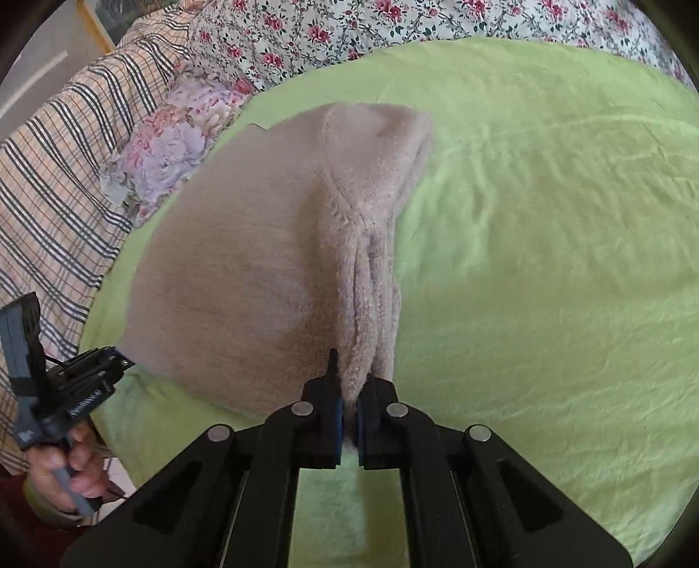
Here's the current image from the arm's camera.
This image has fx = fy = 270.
In camera coordinates, the green towel at 546,262 has a depth of twelve centimetres.
Relative to the camera, point 496,365 sits at a depth of ten centimetres.
In this image, the depth of point 234,179 is roughly nineteen centimetres.
Of point 461,128 and point 398,74, the one with the larger depth is point 398,74.
